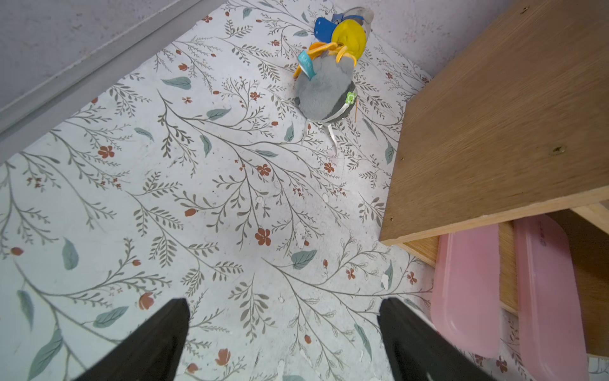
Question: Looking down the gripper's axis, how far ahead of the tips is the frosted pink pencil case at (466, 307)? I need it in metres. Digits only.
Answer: 0.096

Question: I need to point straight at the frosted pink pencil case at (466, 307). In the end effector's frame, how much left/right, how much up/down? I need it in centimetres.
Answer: 20.1 right; 13.4 down

